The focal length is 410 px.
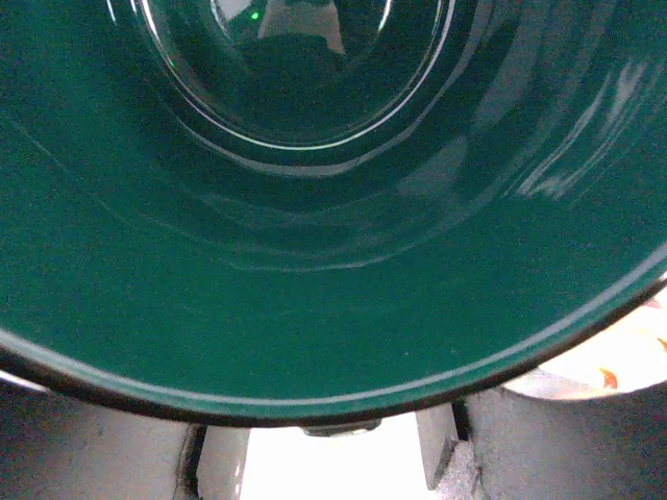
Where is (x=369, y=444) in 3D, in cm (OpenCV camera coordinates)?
(1.5, 9.4, 19.9)

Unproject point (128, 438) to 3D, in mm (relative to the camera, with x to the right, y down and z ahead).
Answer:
(-28, 25, 54)

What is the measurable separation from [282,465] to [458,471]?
145 mm

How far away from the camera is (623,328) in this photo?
0.542 ft

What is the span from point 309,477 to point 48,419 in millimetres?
192

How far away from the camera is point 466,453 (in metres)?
0.072

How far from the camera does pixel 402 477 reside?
0.215 m

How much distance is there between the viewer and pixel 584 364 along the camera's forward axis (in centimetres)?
17.3

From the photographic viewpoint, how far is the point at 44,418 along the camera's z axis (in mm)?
41

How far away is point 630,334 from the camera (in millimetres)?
167

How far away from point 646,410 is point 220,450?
8.0 cm

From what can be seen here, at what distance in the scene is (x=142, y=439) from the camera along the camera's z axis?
0.056 metres

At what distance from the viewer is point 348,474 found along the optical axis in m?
0.208

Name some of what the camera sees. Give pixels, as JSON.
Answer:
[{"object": "dark green cup", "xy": [335, 208]}]
